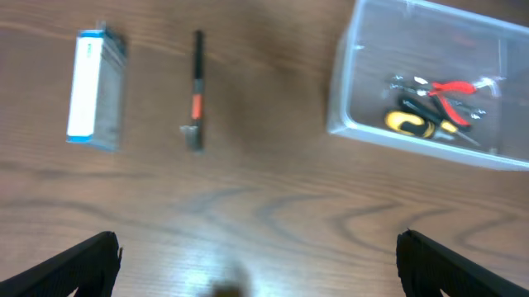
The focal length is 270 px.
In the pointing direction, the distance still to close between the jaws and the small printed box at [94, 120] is 21.8 cm.
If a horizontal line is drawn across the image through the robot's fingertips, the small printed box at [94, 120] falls above it.
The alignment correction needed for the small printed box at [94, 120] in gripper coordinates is 19.7 cm left and 3.3 cm down.
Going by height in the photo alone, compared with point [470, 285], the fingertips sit higher.
